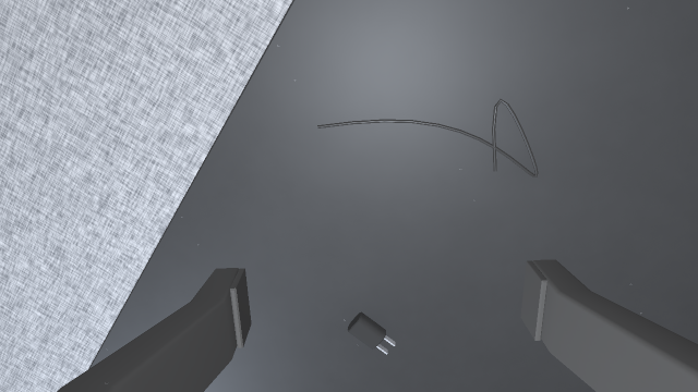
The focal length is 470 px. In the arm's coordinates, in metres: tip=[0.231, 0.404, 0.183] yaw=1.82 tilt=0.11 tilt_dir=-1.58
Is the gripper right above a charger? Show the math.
Charger: at (369, 332)
Going straight down, the gripper lands at: (397, 143)
Error right in the image ≈ -0.029 m
Error up in the image ≈ -0.191 m
Image right, in the arm's axes = (cos(yaw), sin(yaw)) = (cos(1.82), sin(1.82)) = (-0.247, 0.969)
Image up, in the arm's axes = (-sin(yaw), cos(yaw)) = (-0.969, -0.247)
Move = error right × image right + error up × image up = -0.029 × (-0.247, 0.969) + (-0.191) × (-0.969, -0.247) = (0.192, 0.019) m
Goal = tip + move = (0.231, 0.404) + (0.192, 0.019) = (0.423, 0.423) m
Length of the move = √(0.192² + 0.019²) = 0.193 m
Lined up (within 0.02 m)? 0.193 ≥ 0.02, so no
